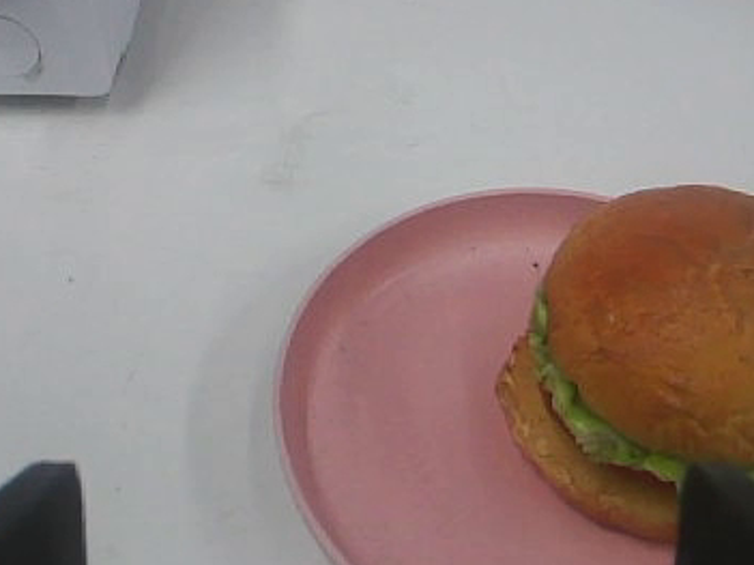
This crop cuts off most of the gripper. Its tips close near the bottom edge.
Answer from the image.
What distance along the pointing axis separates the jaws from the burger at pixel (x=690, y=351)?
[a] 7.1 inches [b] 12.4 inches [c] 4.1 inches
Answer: a
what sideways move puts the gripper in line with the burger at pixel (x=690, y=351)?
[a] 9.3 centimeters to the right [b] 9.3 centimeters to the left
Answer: a
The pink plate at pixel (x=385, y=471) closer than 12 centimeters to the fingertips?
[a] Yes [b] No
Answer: b
